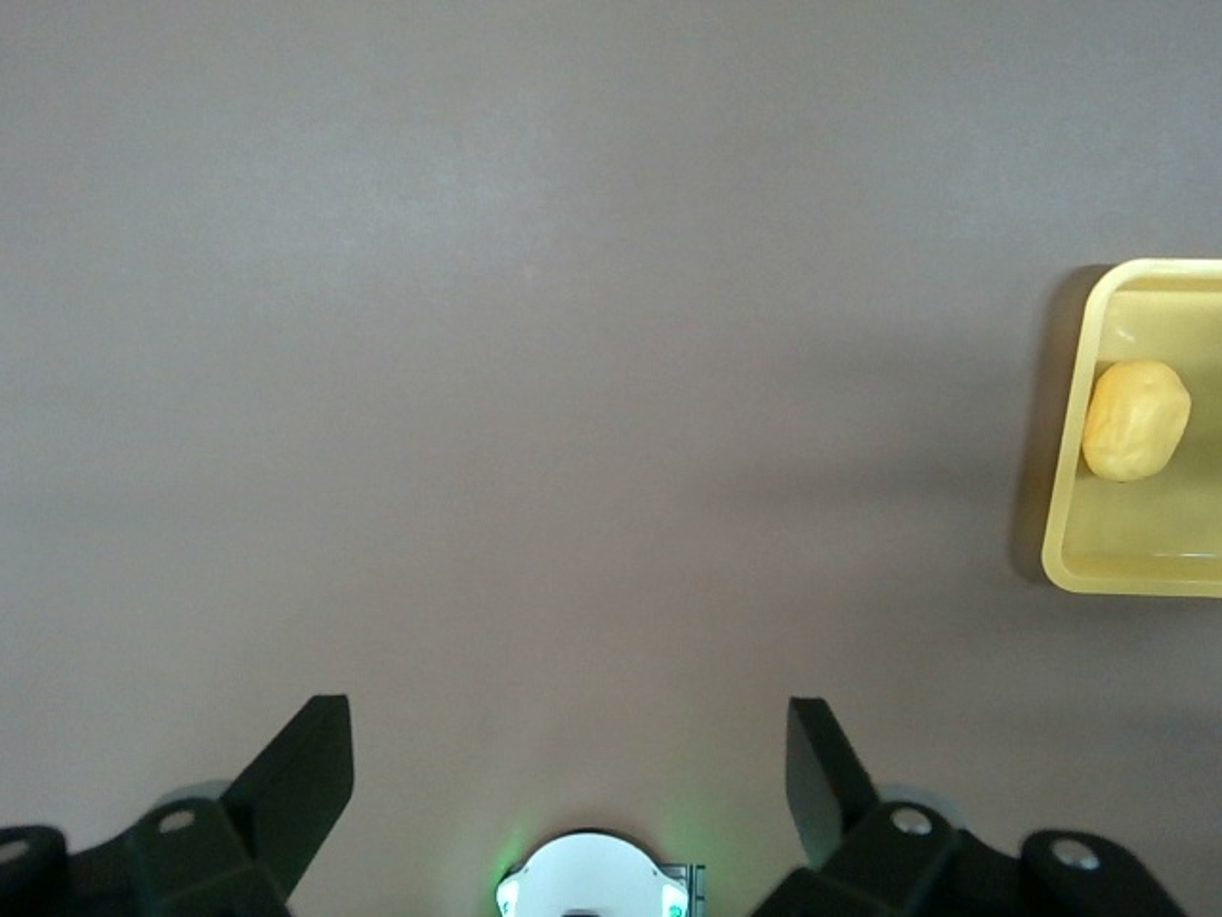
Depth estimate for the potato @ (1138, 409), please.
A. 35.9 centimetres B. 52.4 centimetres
B. 52.4 centimetres
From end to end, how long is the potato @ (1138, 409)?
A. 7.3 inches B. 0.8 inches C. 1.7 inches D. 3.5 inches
D. 3.5 inches
